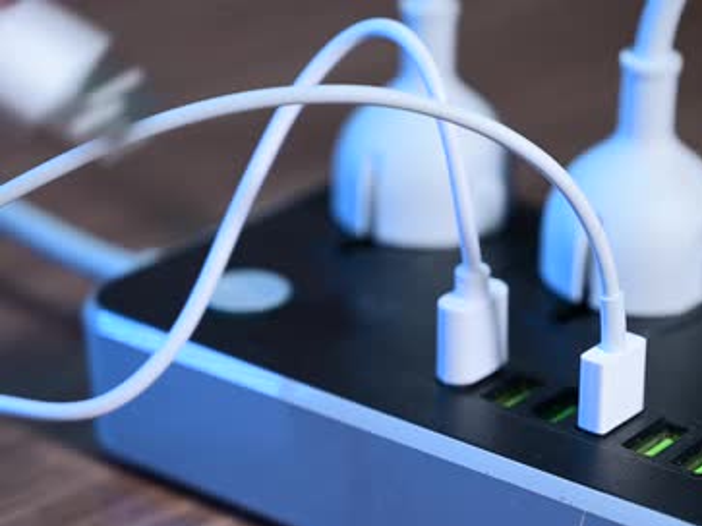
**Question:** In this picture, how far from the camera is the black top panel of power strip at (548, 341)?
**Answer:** Its depth is about 0.60 m.

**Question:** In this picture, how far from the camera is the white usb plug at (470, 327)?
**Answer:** Its depth is about 0.57 m.

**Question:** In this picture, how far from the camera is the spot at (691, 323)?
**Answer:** Its depth is about 0.61 m.

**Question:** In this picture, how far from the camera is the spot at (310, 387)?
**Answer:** Its depth is about 0.58 m.

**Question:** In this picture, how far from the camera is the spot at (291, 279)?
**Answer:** Its depth is about 0.63 m.

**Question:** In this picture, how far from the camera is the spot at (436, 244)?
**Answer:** Its depth is about 0.64 m.

